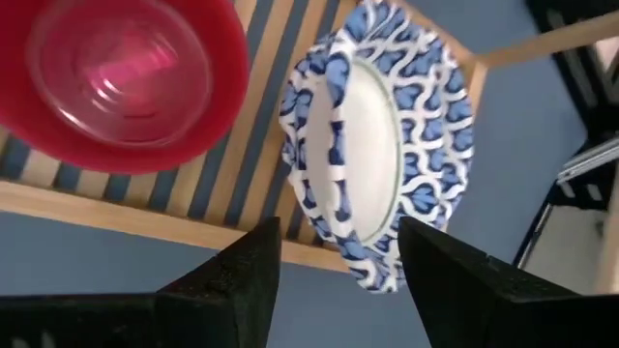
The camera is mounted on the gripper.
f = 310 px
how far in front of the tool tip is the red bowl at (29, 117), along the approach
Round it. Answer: 0.04m.
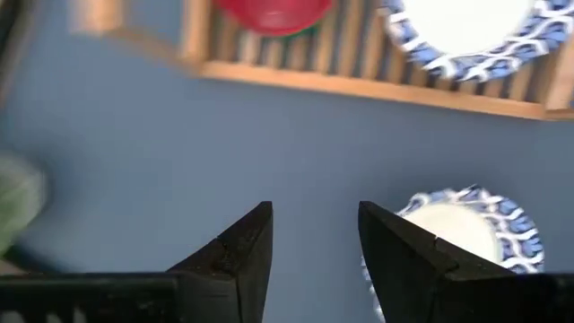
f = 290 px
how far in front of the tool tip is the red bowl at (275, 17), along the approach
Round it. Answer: 0.22m.
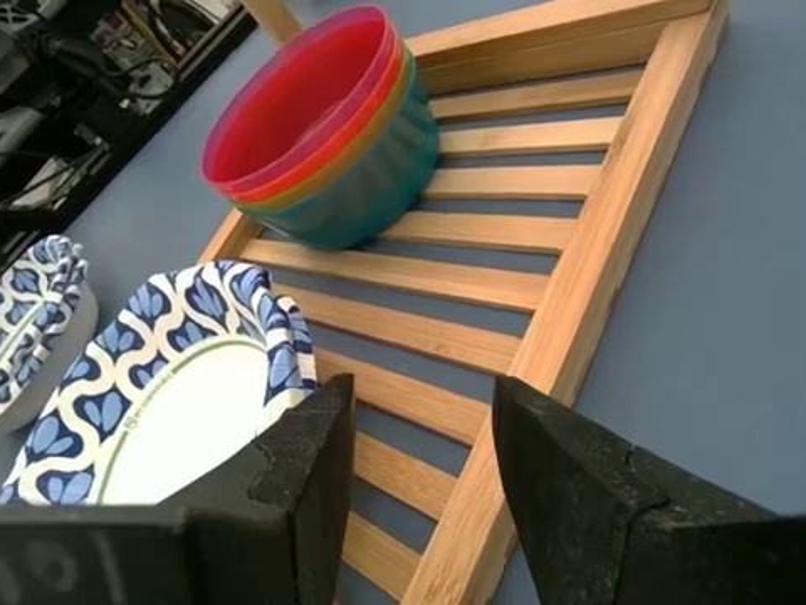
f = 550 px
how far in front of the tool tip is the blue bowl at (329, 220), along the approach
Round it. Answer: 0.17m.
